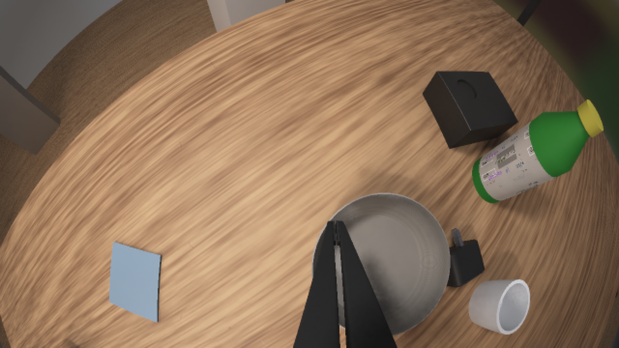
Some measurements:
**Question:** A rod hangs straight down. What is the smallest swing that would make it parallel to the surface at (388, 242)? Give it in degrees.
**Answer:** 90

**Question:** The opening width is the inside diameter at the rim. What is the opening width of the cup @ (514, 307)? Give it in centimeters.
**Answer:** 5.1

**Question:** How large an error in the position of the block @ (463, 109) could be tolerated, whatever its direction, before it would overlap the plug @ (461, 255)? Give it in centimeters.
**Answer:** 9.9

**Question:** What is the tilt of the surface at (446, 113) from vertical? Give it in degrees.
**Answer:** 0

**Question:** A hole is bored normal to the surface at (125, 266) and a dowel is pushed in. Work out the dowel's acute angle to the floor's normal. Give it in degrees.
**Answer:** 0

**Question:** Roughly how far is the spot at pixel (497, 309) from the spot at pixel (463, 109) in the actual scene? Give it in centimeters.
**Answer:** 21.4

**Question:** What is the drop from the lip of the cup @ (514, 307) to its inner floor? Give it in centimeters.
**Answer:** 4.1

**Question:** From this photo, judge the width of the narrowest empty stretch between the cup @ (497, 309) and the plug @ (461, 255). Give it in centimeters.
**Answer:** 2.5

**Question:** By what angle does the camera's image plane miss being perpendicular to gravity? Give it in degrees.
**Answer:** 20

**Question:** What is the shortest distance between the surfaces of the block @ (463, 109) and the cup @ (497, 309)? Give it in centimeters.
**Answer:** 16.6

